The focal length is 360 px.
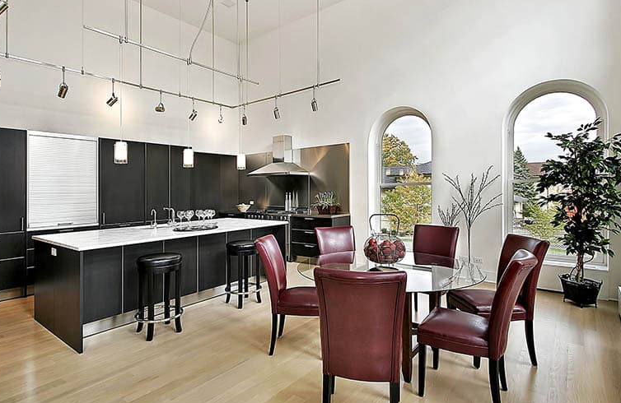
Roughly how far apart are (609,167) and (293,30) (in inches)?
228

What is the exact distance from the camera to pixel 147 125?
21.3 feet

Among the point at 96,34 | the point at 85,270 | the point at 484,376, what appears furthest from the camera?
the point at 96,34

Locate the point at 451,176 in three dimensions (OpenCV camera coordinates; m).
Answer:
(2.10, -0.37, 5.42)

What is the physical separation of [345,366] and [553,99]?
4.74 m

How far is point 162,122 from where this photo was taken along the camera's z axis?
22.2ft

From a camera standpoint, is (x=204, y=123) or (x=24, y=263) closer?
(x=24, y=263)

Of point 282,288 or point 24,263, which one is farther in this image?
point 24,263

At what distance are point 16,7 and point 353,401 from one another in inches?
254

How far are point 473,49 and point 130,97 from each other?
18.4 feet

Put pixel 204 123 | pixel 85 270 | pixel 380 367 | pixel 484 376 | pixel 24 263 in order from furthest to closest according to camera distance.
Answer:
pixel 204 123 → pixel 24 263 → pixel 85 270 → pixel 484 376 → pixel 380 367

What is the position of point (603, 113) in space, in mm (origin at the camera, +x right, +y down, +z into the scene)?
(3550, -1072, 4493)

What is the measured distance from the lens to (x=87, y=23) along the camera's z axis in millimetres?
5622

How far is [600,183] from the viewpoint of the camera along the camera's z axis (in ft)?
13.1

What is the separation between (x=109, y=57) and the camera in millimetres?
5899

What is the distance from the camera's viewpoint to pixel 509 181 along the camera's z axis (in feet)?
16.6

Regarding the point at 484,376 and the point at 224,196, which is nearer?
the point at 484,376

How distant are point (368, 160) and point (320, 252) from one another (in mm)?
3002

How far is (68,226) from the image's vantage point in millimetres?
4829

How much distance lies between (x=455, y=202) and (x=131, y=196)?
16.4 ft

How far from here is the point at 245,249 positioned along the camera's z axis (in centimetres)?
414

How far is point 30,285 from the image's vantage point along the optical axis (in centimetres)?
456

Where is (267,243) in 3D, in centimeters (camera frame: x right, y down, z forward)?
(-36, 35, 292)
